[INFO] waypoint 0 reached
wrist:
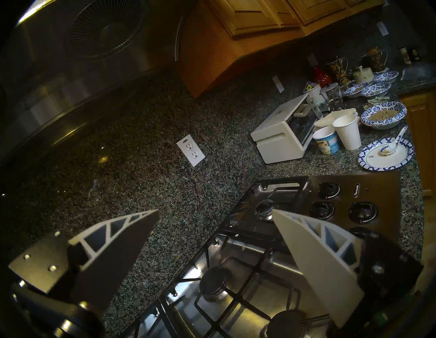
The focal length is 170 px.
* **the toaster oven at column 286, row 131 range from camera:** 67.2 centimeters
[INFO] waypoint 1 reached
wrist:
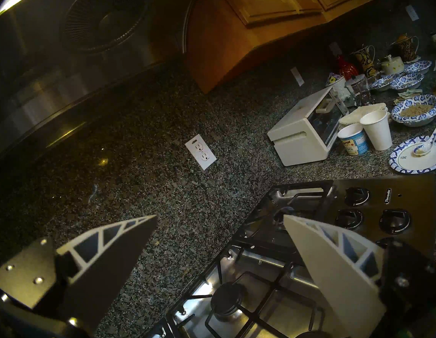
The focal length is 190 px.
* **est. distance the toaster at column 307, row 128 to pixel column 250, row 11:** 42.0 centimeters
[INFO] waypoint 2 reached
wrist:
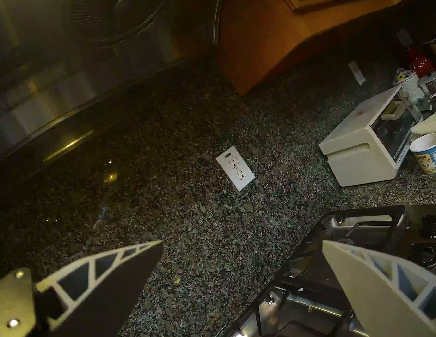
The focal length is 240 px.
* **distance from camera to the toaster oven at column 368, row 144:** 63.1 centimeters
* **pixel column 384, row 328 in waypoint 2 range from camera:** 6.1 centimeters
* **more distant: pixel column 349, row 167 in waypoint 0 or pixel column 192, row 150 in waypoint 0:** Pixel column 192, row 150 in waypoint 0
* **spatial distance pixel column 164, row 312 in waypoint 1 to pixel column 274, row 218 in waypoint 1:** 44.9 centimeters
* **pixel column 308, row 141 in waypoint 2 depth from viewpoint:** 78.0 centimeters
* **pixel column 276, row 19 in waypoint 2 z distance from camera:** 48.2 centimeters
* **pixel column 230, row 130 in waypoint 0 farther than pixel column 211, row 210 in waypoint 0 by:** 10.5 centimeters
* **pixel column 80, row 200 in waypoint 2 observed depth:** 49.5 centimeters
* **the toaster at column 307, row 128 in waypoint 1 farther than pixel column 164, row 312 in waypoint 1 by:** 14.1 centimeters
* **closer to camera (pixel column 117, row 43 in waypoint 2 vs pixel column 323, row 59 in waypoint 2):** Pixel column 117, row 43 in waypoint 2
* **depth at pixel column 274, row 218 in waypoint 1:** 57.2 centimeters
